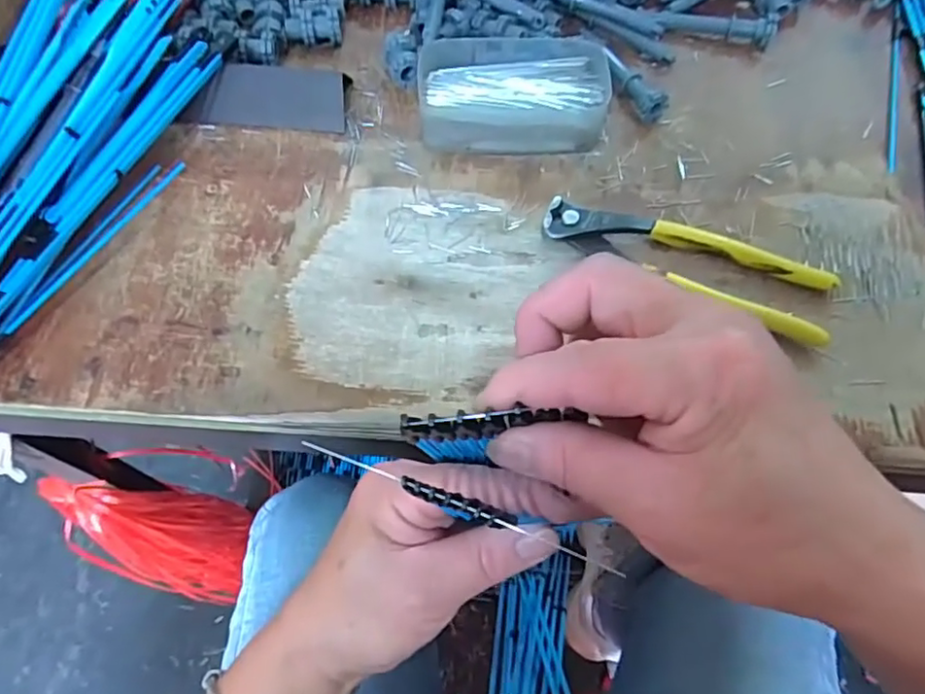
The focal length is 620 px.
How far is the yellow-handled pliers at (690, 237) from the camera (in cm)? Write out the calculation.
Edge pixels: (544, 233), (828, 333)
Actual size parallel to the image plane ~ 17.3 cm
Size in the image = sqrt((828 - 544)**2 + (333 - 233)**2) = 301 px
Depth = focal length * actual size / size in the image = 620 * 17.3 / 301 = 35.6 cm
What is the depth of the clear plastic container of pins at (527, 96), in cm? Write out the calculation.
Edge pixels: (418, 92), (613, 92)
Actual size parallel to the image plane ~ 12.6 cm
Size in the image = 613 - 418 = 195 px
Depth = focal length * actual size / size in the image = 620 * 12.6 / 195 = 40.1 cm
